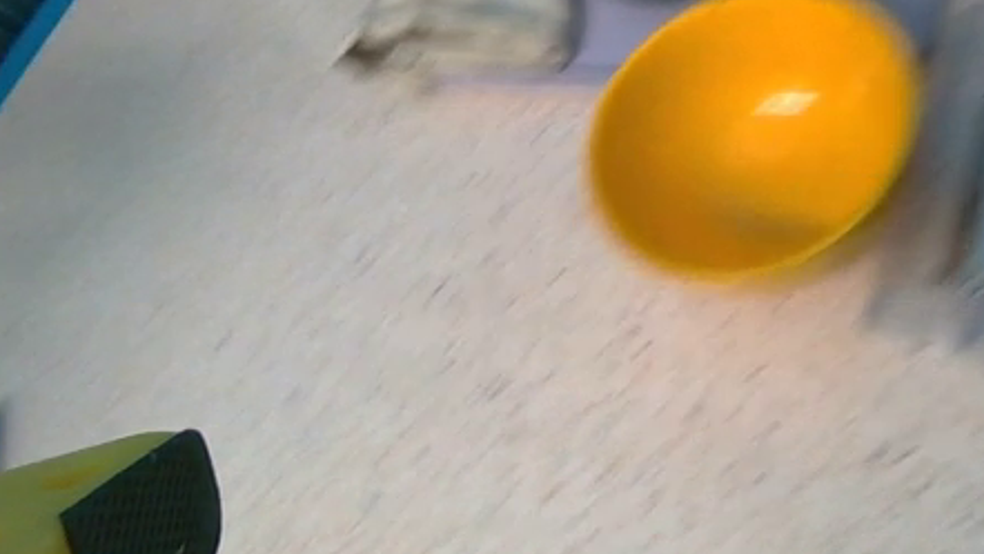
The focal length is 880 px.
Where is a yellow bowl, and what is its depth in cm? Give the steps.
Location: (753, 132)
Edge pixels: (675, 20), (839, 239)
Apparent span = sqrt((839 - 675)**2 + (239 - 20)**2) = 274 px
Physical span ~ 9.5 cm
Distance from the camera = focal length * physical span / apparent span = 880 * 9.5 / 274 = 30.5 cm
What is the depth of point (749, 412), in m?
0.292
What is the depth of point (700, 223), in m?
0.312
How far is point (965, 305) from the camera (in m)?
0.278
